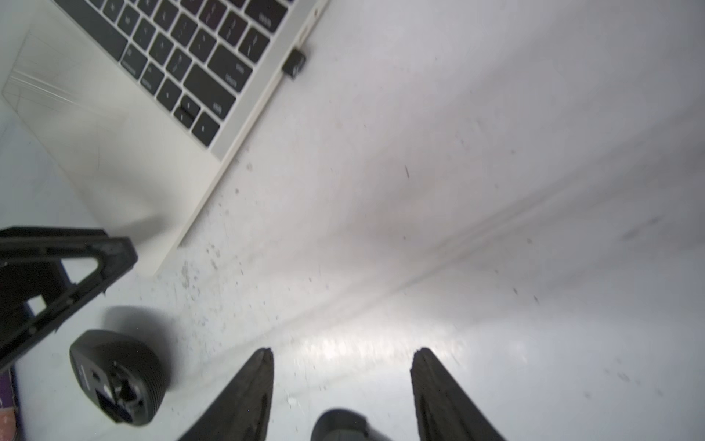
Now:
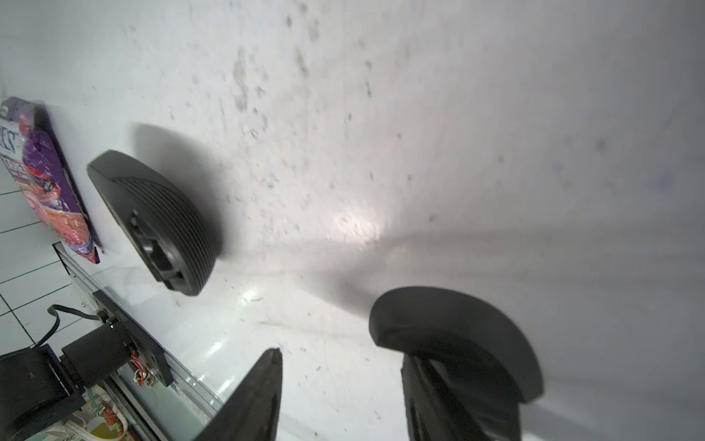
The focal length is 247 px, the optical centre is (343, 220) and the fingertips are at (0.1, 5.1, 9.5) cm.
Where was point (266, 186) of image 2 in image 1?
[201, 325]
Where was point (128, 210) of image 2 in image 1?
[109, 363]
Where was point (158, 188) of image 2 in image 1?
[128, 346]
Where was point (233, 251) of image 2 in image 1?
[179, 378]
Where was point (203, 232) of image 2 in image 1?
[158, 368]
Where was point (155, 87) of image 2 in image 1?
[130, 283]
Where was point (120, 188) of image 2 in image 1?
[102, 353]
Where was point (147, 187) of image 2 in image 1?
[121, 347]
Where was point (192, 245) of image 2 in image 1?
[153, 376]
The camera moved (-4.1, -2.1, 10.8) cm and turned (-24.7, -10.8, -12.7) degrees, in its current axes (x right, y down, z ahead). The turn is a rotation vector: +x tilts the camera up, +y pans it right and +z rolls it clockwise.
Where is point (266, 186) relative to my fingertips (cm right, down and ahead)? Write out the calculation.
Match in image 1: (201, 325)
Lens distortion: small
Without the rotation = (201, 325) rotated by (24.7, 10.8, 12.7) degrees = (258, 186)
Shift in x = 258 − 266 = -8 px, too small to triangulate
Estimated depth ≈ 10.2 cm
Right of the camera = (x − centre x) × depth / focal length = (266 − 343) × 10.2 / 247 = -3.2 cm
Down from the camera = (y − centre y) × depth / focal length = (186 − 220) × 10.2 / 247 = -1.4 cm
Offset = (right, down, depth) − fingertips = (-3.2, -1.4, 10.2) − (0.1, 5.1, 9.5) = (-3.3, -6.5, 0.7) cm
Is that point where the fingertips would close? no
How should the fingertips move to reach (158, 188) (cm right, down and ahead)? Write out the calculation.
Match in image 1: (128, 346)
Lens distortion: small
Without the rotation = (128, 346) rotated by (24.7, 10.8, 12.7) degrees = (203, 188)
Shift in x = 203 − 158 = 45 px
Pixels from centre = 203 − 343 = -140 px
Depth = (focal length × move right − pixels from centre × move ahead) / shift = (247 × (-4.1) − (-140) × 10.8) / 45 = (-1012.7 − (-1512)) / 45 = 499.3 / 45 = 11.1 cm
Right of the camera = (x − centre x) × depth / focal length = (158 − 343) × 11.1 / 247 = -8.3 cm
Down from the camera = (y − centre y) × depth / focal length = (188 − 220) × 11.1 / 247 = -1.4 cm
Offset = (right, down, depth) − fingertips = (-8.3, -1.4, 11.1) − (0.1, 5.1, 9.5) = (-8.4, -6.5, 1.6) cm
Is that point where the fingertips would close? no
